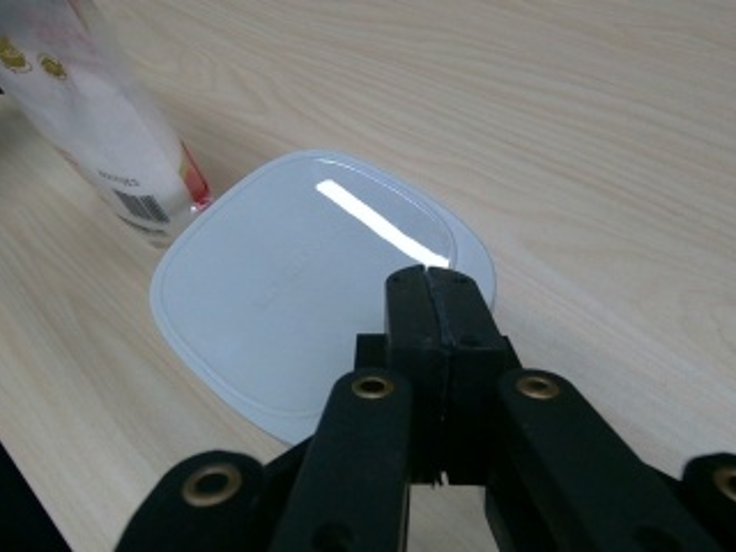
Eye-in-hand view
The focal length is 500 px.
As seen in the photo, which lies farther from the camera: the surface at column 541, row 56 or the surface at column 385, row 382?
The surface at column 541, row 56, by depth.
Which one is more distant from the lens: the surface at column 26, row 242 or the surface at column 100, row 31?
Probably the surface at column 26, row 242.
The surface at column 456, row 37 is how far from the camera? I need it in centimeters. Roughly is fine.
35 cm from the camera.
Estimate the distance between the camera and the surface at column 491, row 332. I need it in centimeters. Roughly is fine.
Roughly 8 cm from the viewpoint.
